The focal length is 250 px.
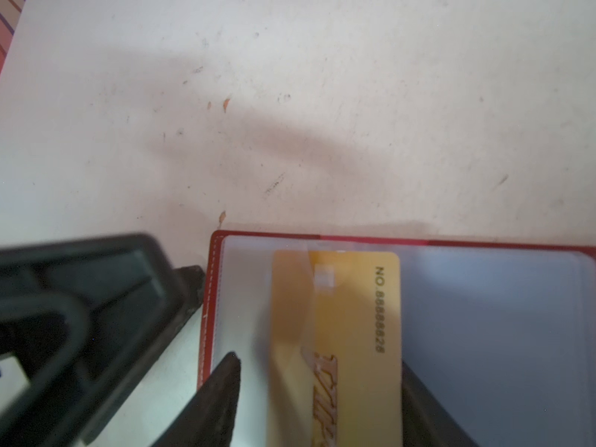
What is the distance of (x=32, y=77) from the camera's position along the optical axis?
24.3 centimetres

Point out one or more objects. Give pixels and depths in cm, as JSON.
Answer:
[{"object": "gold card", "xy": [354, 309], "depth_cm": 8.1}, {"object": "sleeve", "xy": [243, 302], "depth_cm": 12.5}]

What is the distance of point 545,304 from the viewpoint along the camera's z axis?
0.261 feet

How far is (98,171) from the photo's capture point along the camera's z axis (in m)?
0.183

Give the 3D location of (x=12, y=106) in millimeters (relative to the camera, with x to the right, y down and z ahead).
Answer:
(-272, -106, 250)

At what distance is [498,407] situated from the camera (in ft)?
0.259

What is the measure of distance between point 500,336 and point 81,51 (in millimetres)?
329

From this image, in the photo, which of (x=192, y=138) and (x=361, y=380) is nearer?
(x=361, y=380)

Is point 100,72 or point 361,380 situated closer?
point 361,380

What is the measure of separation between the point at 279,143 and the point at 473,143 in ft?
0.281

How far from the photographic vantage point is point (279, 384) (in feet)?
0.287

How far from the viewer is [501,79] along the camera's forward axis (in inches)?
3.67

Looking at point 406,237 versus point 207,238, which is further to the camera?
point 207,238

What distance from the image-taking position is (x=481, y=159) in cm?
9.3

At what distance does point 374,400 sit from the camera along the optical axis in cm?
7.7

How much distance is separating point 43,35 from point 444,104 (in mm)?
355

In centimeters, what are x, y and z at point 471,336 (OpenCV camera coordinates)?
(6.1, 3.7, 8.6)

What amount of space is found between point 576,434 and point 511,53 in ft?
0.404
